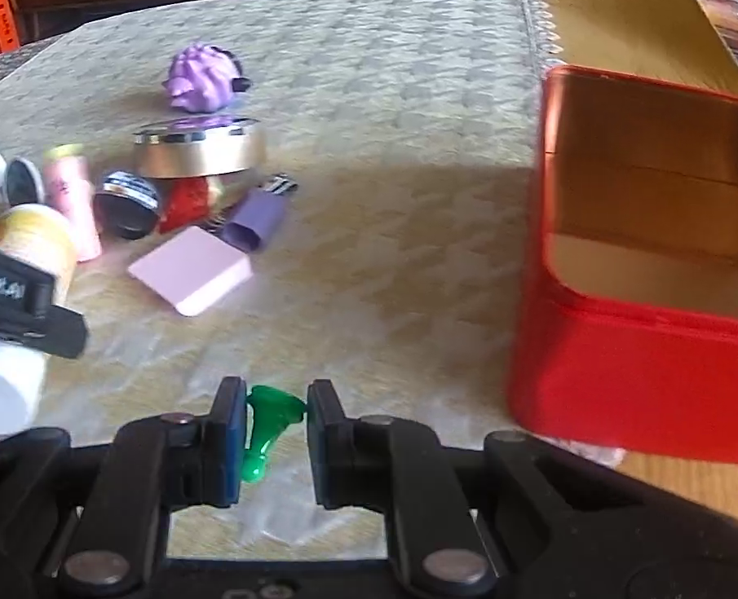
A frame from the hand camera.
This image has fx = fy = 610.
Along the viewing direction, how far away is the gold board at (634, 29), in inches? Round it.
approximately 20 in
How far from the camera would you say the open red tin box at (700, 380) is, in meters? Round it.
approximately 0.17 m
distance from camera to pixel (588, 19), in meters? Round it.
approximately 0.54 m
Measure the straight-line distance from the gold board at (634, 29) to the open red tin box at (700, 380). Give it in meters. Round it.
approximately 0.47 m
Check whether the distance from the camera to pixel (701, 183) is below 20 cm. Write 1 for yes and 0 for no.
0
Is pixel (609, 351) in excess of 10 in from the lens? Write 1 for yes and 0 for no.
0
